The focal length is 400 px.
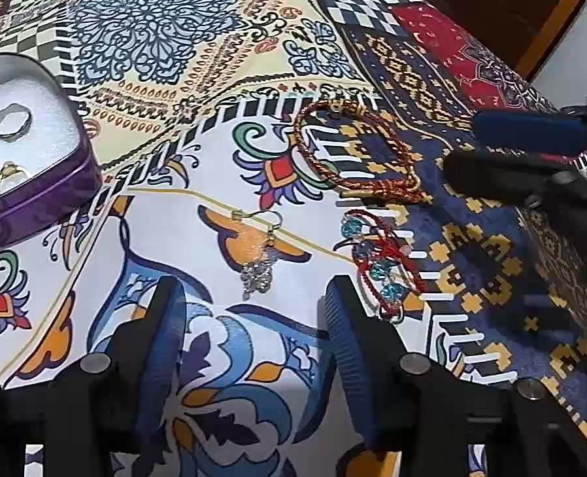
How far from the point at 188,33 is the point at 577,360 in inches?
10.51

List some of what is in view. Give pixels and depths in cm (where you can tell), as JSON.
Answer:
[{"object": "red-gold braided bracelet", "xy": [354, 151]}, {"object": "silver earring", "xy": [259, 262], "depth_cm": 14.0}, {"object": "purple heart-shaped tin", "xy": [8, 216], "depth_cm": 14.0}]

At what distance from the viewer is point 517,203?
0.127 meters

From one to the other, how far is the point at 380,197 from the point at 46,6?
0.306 metres

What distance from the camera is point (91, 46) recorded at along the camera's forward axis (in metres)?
0.201

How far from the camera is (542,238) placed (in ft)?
0.539

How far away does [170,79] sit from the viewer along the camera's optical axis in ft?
0.664

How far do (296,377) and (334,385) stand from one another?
0.041 feet

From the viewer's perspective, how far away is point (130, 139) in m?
0.186

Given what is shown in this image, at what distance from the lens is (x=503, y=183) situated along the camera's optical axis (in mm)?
131

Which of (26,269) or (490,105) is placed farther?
(490,105)

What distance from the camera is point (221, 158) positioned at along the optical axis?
0.156 m

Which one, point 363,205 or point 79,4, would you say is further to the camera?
point 79,4

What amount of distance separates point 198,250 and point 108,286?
3.8 cm

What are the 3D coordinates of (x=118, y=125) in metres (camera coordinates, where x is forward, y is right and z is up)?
(0.189, -0.091, 0.057)

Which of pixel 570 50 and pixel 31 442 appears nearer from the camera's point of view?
pixel 31 442

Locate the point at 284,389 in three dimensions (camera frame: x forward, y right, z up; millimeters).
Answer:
(119, -2, -47)

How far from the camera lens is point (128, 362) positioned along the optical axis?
80mm
